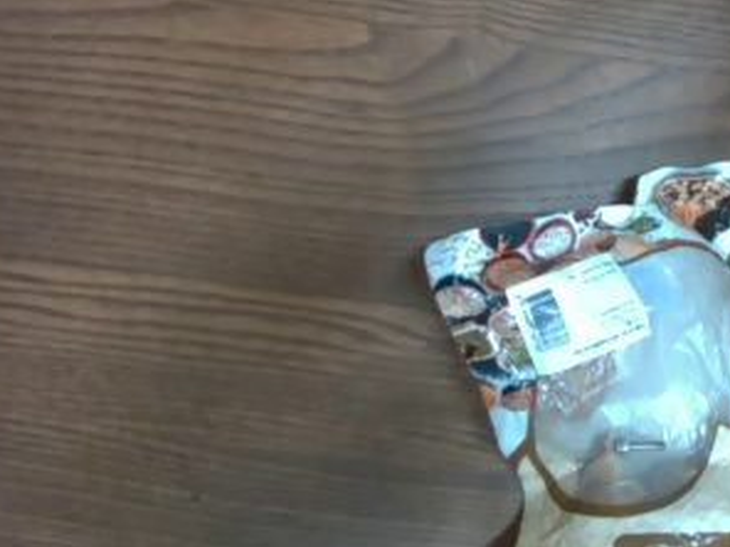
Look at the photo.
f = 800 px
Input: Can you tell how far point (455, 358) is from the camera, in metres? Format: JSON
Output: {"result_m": 0.362}
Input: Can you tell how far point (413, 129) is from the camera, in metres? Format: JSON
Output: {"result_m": 0.366}
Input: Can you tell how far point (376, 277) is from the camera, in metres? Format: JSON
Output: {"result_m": 0.368}
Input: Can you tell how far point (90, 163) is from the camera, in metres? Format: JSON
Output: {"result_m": 0.389}
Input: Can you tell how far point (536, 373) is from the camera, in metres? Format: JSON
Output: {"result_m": 0.312}
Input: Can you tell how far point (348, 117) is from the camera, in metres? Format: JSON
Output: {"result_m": 0.371}
